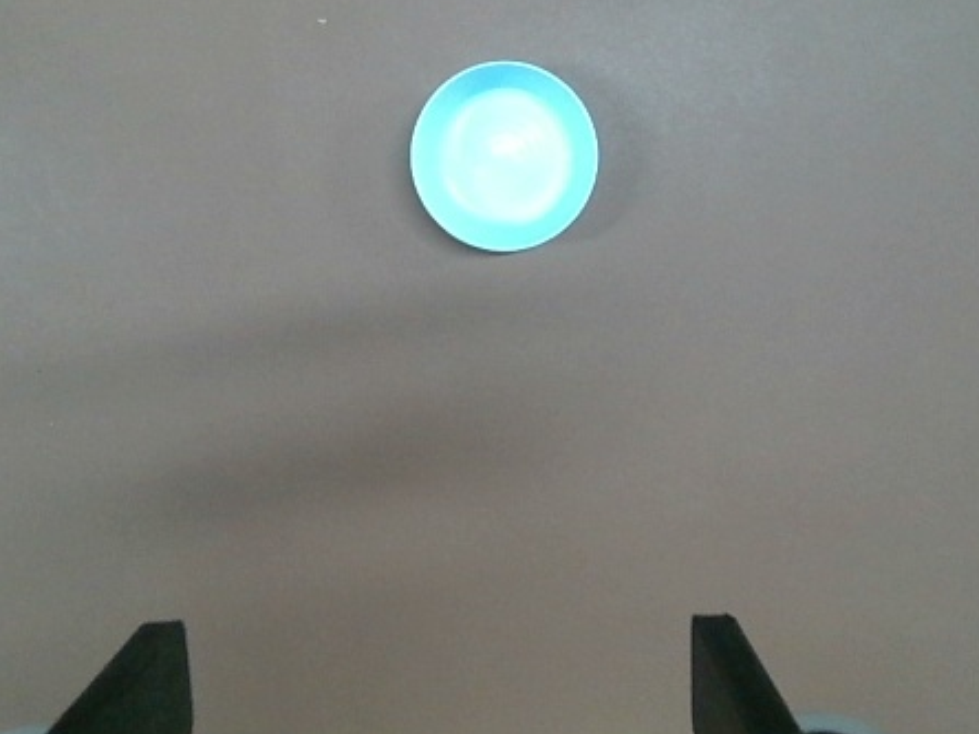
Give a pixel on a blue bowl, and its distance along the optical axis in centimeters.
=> <503, 157>, 58.0 centimetres
